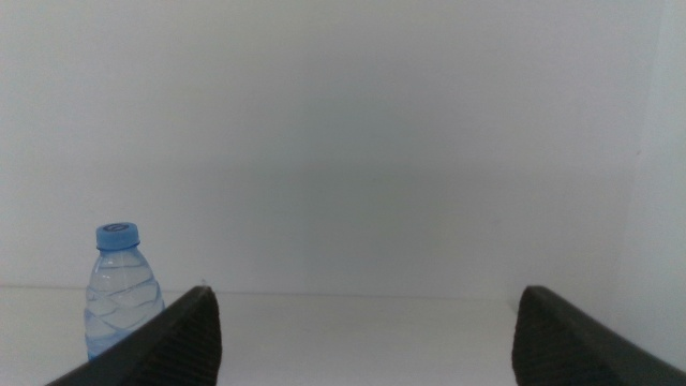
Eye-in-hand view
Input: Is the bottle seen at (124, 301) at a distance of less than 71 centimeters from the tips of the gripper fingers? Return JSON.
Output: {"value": true}
